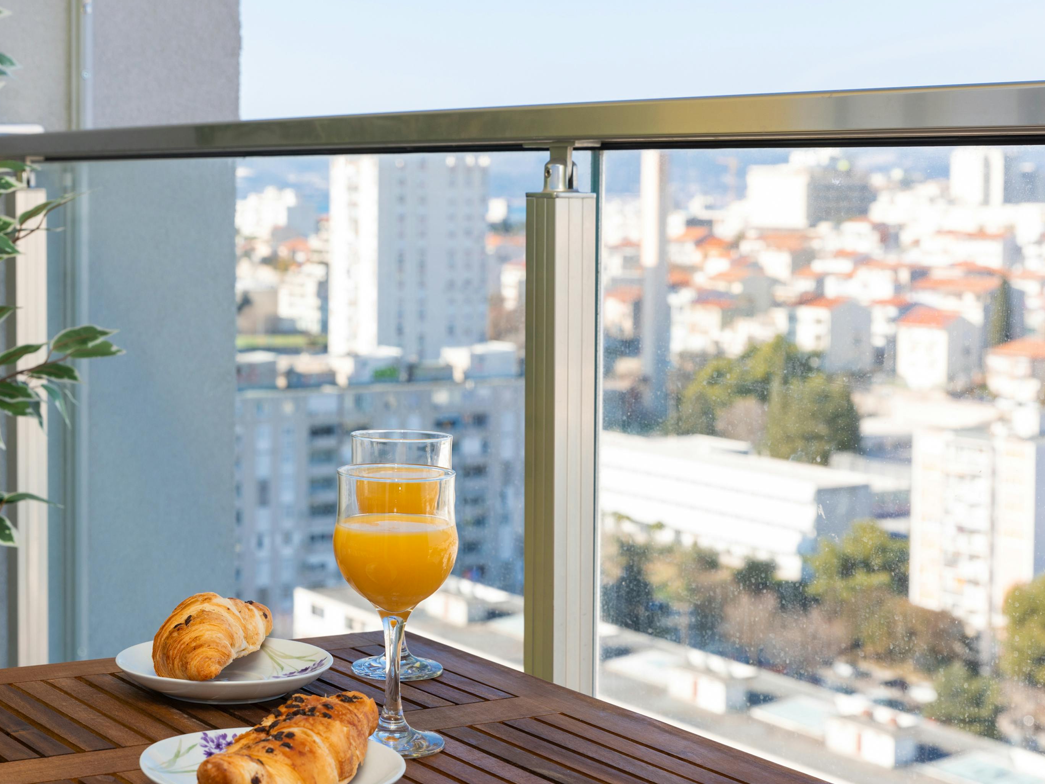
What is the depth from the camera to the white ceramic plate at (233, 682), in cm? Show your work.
Opposite edges: (117, 665), (332, 658)
Physical span across the line of sight ≈ 14.4 cm
Span in pixels = sqrt((332 - 117)^2 + (665 - 658)^2) = 215 px
Focal length ≈ 1450 px
Depth = focal length * physical span / span in pixels = 1450 * 14.4 / 215 = 97.1 cm
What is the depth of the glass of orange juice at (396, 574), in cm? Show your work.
Opposite edges: (402, 463), (402, 755)
Physical span across the line of sight ≈ 18.1 cm
Span in pixels = 755 - 463 = 292 px
Depth = focal length * physical span / span in pixels = 1450 * 18.1 / 292 = 89.9 cm
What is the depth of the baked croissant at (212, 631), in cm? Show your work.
Opposite edges: (156, 633), (270, 633)
Physical span across the line of sight ≈ 7.5 cm
Span in pixels = 270 - 156 = 114 px
Depth = focal length * physical span / span in pixels = 1450 * 7.5 / 114 = 95.4 cm
